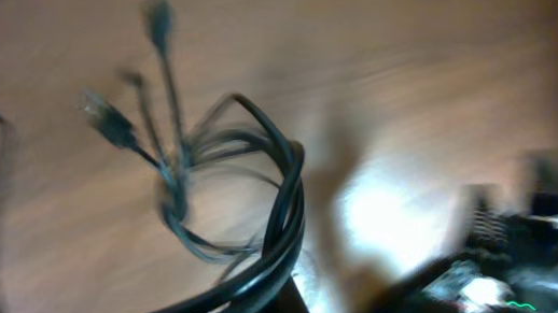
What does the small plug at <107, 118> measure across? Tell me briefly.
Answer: About 2.6 cm, judging by the image.
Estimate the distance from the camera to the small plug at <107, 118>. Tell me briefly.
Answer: 32.6 cm.
